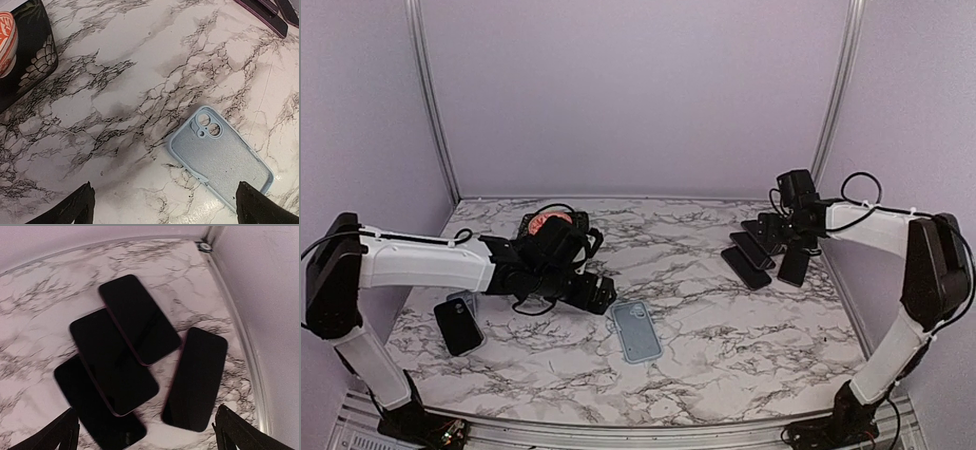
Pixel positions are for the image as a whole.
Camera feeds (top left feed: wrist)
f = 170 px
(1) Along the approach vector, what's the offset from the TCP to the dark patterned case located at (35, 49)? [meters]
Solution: Estimated 0.146 m.
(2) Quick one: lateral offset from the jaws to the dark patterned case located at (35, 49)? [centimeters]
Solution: Roughly 19.1 cm to the left for the dark patterned case located at (35, 49).
